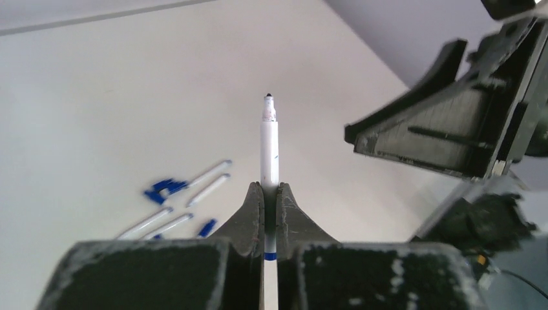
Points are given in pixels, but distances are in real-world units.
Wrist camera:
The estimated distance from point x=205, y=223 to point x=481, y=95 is 38 cm.
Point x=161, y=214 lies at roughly 42 cm from the camera.
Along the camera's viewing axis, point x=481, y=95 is 17 cm out.
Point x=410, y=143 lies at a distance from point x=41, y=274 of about 44 cm.
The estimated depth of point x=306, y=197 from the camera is 50 cm.
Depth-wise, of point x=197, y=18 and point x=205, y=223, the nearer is point x=205, y=223.
